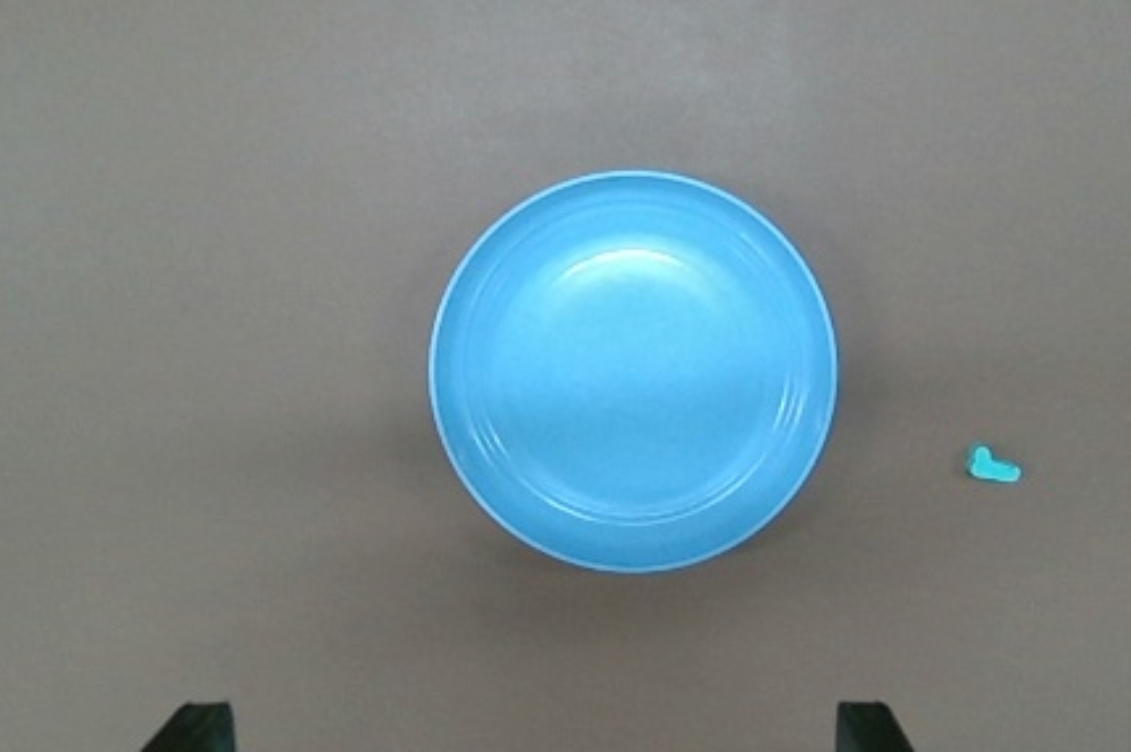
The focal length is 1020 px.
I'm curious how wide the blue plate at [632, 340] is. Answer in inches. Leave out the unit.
7.8
